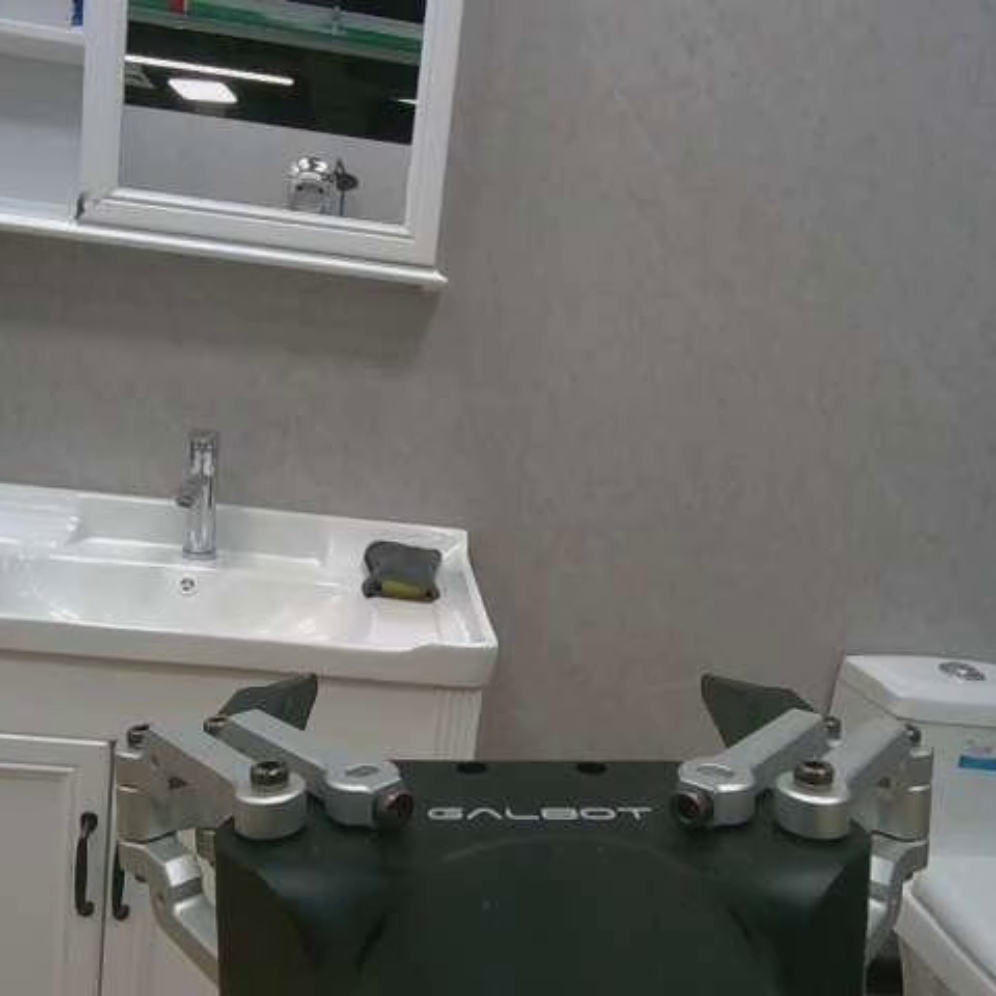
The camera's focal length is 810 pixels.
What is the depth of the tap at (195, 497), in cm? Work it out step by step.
Actual span ~ 19.3 cm
Edge pixels: (193, 559), (198, 430)
Apparent span = sqrt((198 - 193)**2 + (559 - 430)**2) = 129 px
Depth = focal length * actual span / apparent span = 810 * 19.3 / 129 = 121.2 cm
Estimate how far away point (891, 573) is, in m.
1.38
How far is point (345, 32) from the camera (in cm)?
108.2
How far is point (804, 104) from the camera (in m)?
1.23
